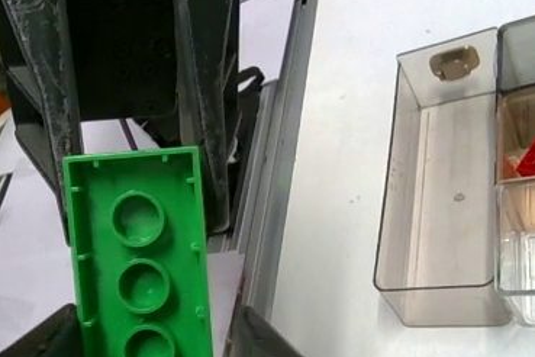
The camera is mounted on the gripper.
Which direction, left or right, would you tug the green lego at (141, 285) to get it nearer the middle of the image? right
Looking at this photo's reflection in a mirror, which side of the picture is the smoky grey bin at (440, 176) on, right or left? left
